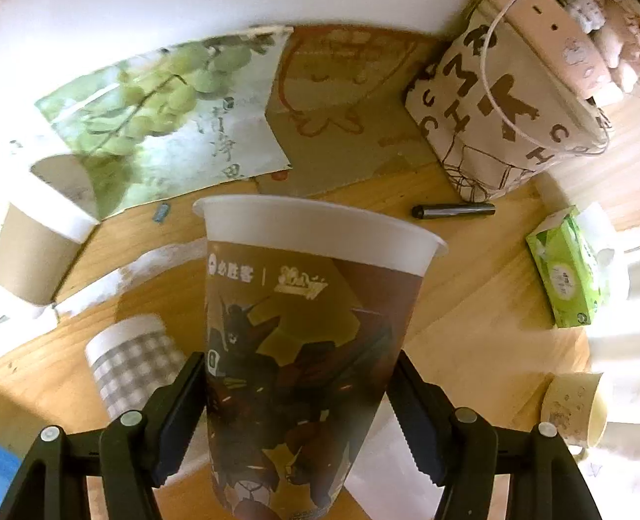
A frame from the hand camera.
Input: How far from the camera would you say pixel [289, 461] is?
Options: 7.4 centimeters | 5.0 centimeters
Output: 7.4 centimeters
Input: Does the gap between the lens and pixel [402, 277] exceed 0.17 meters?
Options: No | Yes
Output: No
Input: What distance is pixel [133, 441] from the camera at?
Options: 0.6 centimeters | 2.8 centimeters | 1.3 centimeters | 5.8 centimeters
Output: 5.8 centimeters
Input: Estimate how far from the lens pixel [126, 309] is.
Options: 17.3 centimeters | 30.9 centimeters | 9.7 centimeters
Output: 17.3 centimeters
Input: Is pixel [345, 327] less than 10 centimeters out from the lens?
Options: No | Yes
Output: Yes
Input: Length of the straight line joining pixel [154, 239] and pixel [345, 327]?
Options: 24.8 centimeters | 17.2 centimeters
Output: 17.2 centimeters
